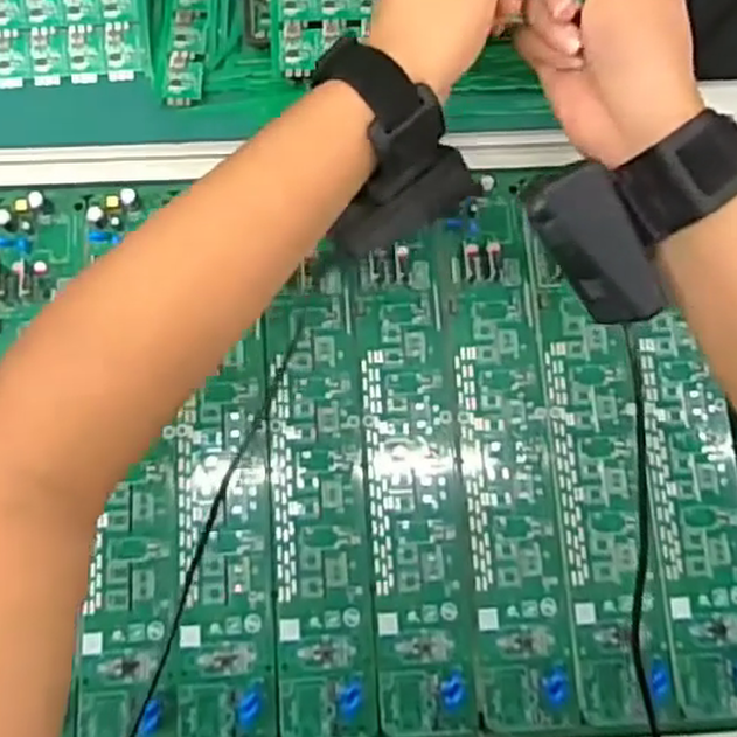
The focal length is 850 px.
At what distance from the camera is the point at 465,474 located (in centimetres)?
45.7

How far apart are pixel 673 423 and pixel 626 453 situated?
32 mm

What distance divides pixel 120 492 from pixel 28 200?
0.531 feet

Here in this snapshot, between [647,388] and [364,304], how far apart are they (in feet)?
0.515

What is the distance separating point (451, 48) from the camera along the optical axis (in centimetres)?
33.7

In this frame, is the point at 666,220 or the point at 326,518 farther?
the point at 326,518

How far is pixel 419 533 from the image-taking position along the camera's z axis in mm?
452

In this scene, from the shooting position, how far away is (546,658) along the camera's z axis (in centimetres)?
44.9

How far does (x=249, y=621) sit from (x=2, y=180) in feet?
0.890

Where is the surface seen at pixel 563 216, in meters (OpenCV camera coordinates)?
(0.077, -0.062, 0.337)

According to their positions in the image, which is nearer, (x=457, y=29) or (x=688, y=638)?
(x=457, y=29)

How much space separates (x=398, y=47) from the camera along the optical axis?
0.331 metres

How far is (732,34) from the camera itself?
0.871 metres

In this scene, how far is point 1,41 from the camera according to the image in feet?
1.433

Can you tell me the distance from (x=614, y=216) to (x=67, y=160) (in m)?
0.308

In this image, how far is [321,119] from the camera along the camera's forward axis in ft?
1.053

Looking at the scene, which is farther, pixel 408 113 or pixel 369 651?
pixel 369 651

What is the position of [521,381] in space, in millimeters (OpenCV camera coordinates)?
(80, 4, 462)

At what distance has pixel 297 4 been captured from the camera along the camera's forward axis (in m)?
0.426

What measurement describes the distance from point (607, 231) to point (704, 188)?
4.0 cm

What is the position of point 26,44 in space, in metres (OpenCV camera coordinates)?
(-0.190, -0.179, 0.440)
